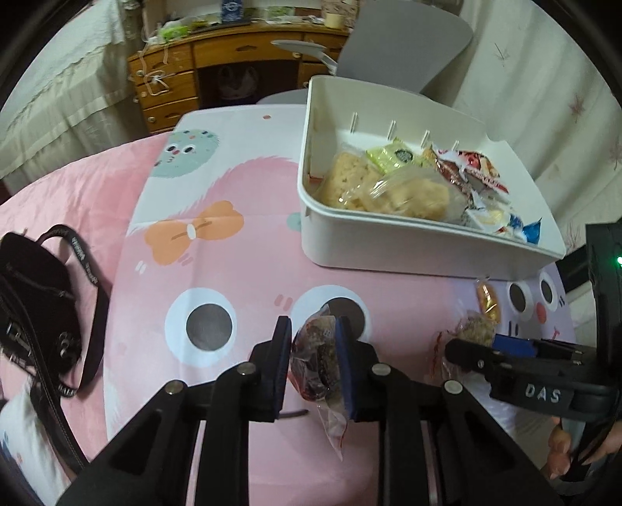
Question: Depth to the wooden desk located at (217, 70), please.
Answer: approx. 0.993 metres

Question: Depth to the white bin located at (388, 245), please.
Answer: approx. 0.168 metres

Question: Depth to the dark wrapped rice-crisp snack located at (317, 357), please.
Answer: approx. 0.109 metres

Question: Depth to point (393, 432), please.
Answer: approx. 0.050 metres

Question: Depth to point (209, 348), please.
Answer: approx. 0.175 metres

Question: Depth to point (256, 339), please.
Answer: approx. 0.182 metres

